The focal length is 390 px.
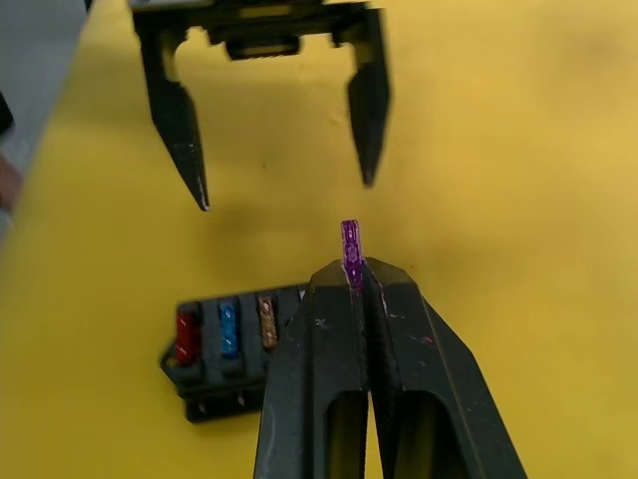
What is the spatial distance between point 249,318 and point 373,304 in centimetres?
8.9

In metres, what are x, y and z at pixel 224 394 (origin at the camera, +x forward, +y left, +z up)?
(0.150, 0.035, -0.058)

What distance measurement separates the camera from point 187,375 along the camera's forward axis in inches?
5.51

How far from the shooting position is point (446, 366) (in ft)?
0.207

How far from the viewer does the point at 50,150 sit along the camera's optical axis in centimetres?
23.0

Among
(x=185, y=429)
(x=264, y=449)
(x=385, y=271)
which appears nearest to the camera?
(x=264, y=449)

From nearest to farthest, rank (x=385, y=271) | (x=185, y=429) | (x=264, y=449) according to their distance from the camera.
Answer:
1. (x=264, y=449)
2. (x=385, y=271)
3. (x=185, y=429)

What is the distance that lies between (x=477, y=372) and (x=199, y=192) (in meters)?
0.134

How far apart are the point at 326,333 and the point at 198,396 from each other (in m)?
0.102

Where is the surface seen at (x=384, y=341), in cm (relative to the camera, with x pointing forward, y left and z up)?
(6.7, -1.1, -1.7)

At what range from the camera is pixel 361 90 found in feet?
0.552

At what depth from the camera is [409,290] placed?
7.5cm

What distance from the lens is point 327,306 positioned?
2.81 inches

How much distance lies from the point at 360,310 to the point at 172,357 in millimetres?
120

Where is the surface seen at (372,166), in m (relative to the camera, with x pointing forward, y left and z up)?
(0.172, -0.024, 0.033)

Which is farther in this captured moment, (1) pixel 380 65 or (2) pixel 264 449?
(1) pixel 380 65

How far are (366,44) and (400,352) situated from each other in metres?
0.144

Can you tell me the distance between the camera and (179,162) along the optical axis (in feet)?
0.529

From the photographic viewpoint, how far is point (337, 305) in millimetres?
72

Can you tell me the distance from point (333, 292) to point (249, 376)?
85 millimetres

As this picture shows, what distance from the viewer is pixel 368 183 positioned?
0.577ft

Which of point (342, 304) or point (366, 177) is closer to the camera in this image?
point (342, 304)
